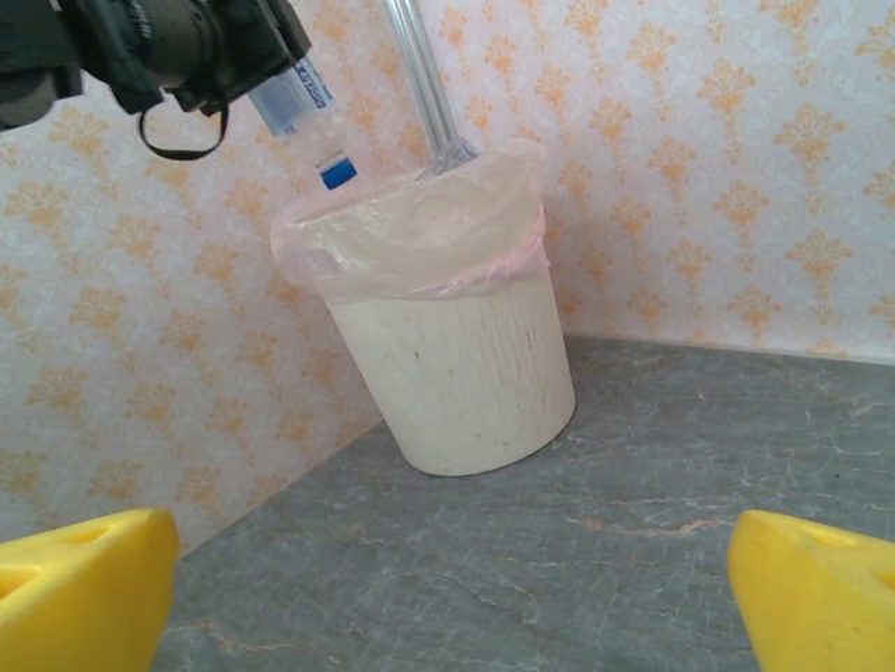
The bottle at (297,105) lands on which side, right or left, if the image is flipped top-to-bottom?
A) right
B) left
B)
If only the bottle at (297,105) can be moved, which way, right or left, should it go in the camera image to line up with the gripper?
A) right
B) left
A)
